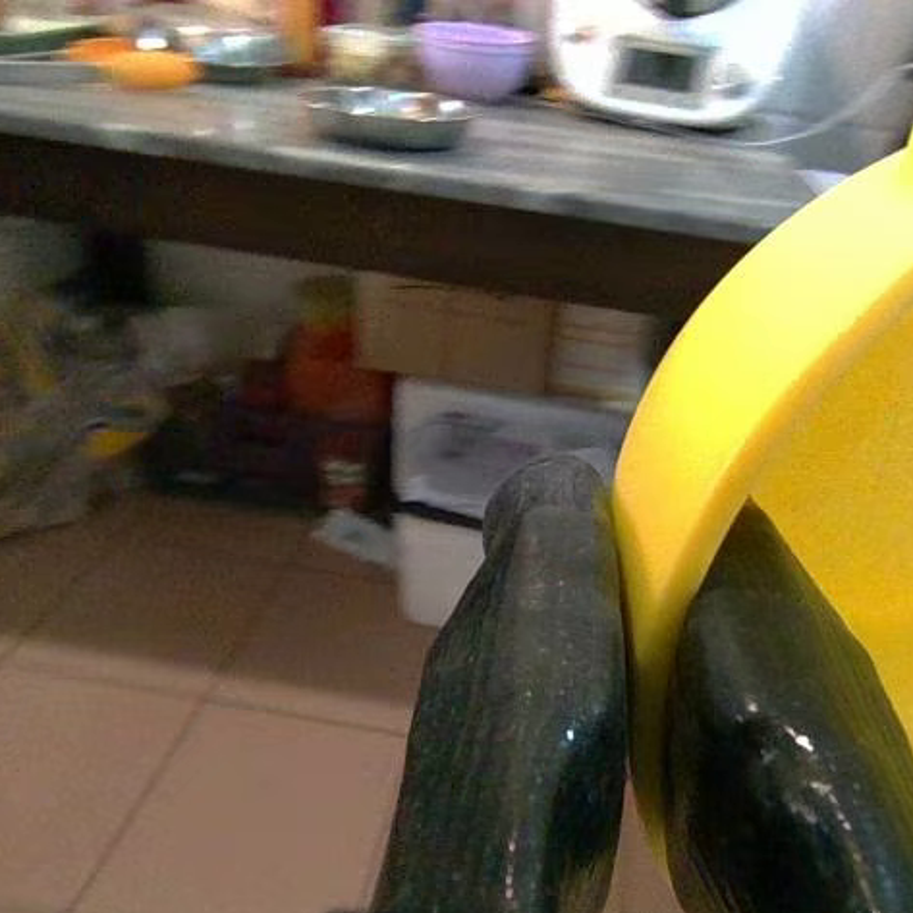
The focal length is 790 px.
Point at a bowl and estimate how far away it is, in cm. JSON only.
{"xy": [470, 58], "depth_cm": 88.2}
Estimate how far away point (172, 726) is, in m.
0.946
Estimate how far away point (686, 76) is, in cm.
89.2
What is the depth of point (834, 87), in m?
0.942
